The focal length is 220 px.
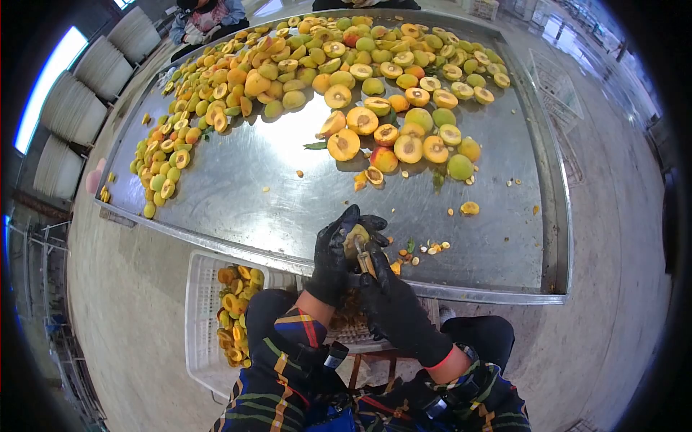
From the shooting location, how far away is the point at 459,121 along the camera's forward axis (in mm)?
467

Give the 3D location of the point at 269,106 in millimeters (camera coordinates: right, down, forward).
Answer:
(-214, -339, 552)

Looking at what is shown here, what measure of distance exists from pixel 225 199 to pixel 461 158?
22.69 inches

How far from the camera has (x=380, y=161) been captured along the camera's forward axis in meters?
0.447

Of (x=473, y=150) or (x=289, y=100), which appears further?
(x=289, y=100)

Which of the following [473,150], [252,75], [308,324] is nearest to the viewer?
[308,324]

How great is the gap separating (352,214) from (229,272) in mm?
716

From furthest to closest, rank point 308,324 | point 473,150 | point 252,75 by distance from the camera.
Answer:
point 252,75 > point 473,150 > point 308,324

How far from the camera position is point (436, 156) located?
425 mm

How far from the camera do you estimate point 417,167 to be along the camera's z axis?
0.453 meters

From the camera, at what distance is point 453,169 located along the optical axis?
42.0 centimetres

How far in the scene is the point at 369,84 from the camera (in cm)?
50.7

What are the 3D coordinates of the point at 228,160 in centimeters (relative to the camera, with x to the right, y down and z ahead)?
(-32.8, -18.1, 55.2)

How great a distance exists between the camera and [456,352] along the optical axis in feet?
0.703

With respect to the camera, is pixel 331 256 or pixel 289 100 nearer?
pixel 331 256

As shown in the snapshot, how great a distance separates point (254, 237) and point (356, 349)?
1.225 ft

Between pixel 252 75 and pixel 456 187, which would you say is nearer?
pixel 456 187

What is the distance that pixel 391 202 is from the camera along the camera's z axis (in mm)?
445

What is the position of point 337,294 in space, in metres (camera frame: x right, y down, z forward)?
(-0.009, 0.104, 0.315)

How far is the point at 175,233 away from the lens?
0.468 m

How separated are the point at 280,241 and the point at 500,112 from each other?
0.688m

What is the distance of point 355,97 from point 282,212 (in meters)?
0.365

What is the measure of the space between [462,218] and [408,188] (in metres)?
0.131
